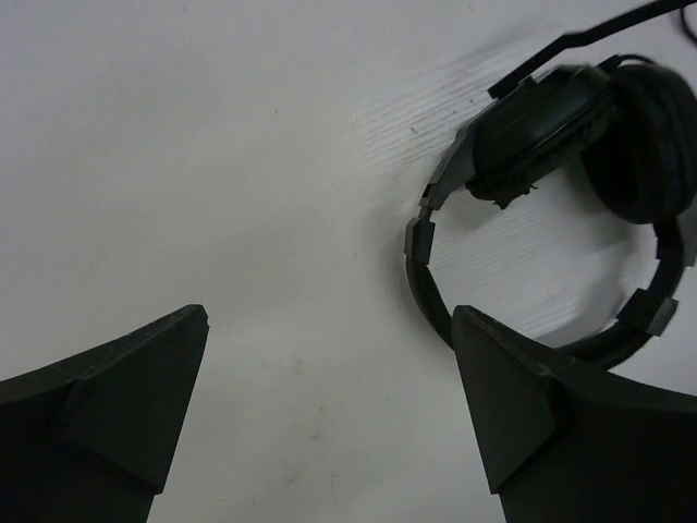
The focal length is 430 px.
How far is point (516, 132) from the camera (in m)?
0.223
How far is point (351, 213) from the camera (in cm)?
28.9
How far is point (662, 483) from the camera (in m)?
0.057
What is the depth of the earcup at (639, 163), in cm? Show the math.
True span ≈ 8.8 cm
Edge pixels: (639, 64), (639, 222)
Span in the image = 222 - 64 = 158 px
Depth = focal length × true span / span in the image = 430 × 8.8 / 158 = 23.9 cm
